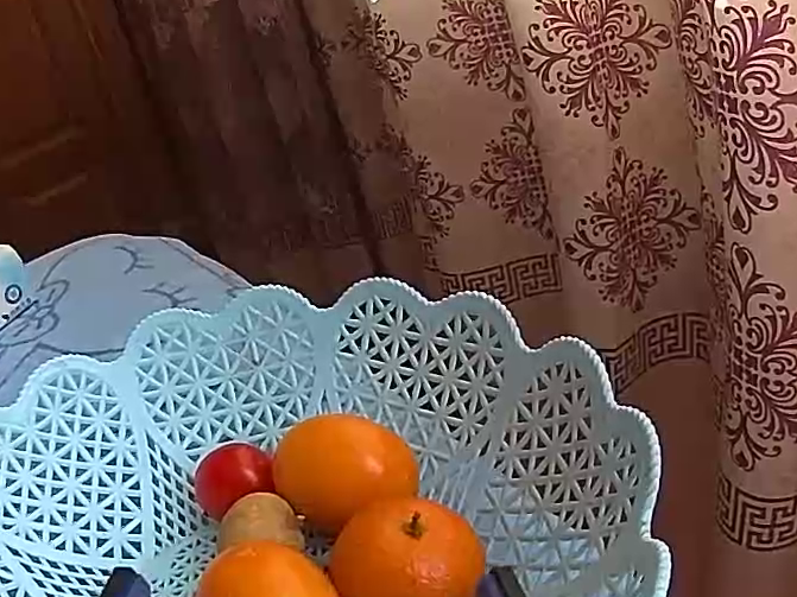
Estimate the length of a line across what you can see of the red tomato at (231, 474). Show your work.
Physical size ~ 2.7 cm
Opposite edges: (196, 495), (267, 455)
Size in pixels = sqrt((267 - 196)**2 + (495 - 455)**2) = 81 px
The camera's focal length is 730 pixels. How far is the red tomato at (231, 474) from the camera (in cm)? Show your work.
Depth = focal length * physical size / size in pixels = 730 * 2.7 / 81 = 24.3 cm
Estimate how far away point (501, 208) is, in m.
0.752
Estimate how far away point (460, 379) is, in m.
0.229
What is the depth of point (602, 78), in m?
0.485
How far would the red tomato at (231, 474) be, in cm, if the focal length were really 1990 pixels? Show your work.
Depth = focal length * physical size / size in pixels = 1990 * 2.7 / 81 = 66.3 cm
